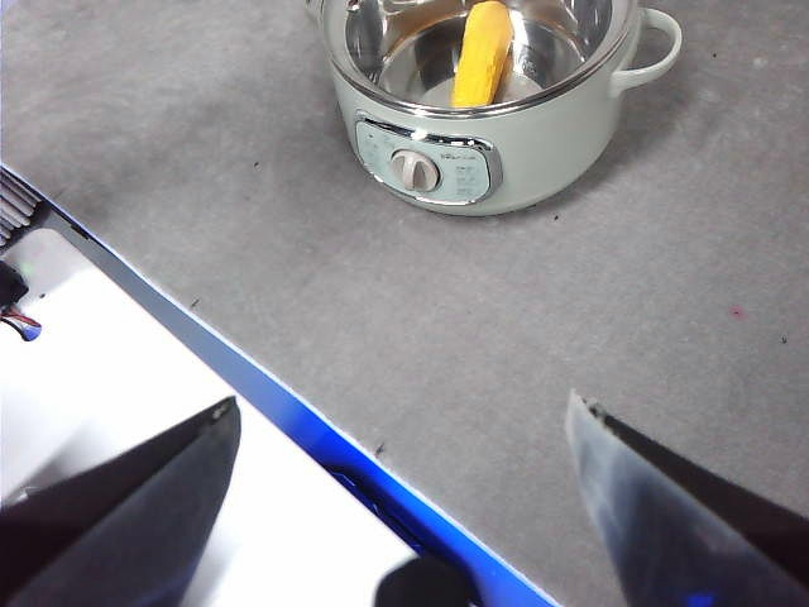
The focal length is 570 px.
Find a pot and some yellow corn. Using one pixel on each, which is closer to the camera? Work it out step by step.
Pot: at (493, 158), depth: about 41.2 cm
Yellow corn: at (487, 34), depth: about 48.2 cm
Depths: 41.2 < 48.2
Closer to the camera: pot
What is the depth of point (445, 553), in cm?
39.6
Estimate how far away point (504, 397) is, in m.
0.43
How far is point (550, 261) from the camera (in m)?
0.48
